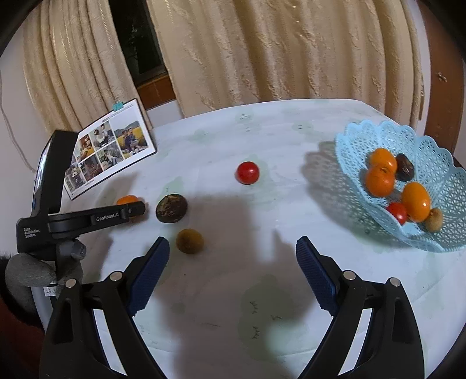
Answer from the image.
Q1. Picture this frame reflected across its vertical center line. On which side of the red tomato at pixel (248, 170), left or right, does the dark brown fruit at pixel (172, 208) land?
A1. right

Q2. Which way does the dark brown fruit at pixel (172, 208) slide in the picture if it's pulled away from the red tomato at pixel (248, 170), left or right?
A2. left

